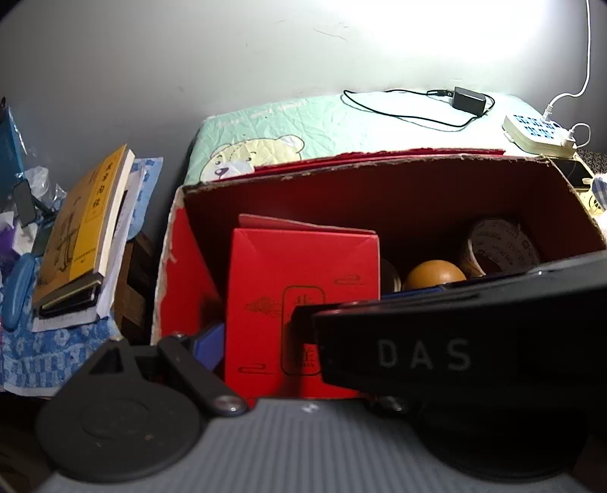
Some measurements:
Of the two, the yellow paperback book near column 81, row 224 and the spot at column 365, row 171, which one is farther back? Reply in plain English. Looks like the yellow paperback book near column 81, row 224.
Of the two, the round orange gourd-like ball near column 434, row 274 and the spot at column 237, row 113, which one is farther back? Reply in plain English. Looks like the spot at column 237, row 113.
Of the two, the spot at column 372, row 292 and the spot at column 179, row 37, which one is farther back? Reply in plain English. Looks like the spot at column 179, row 37.
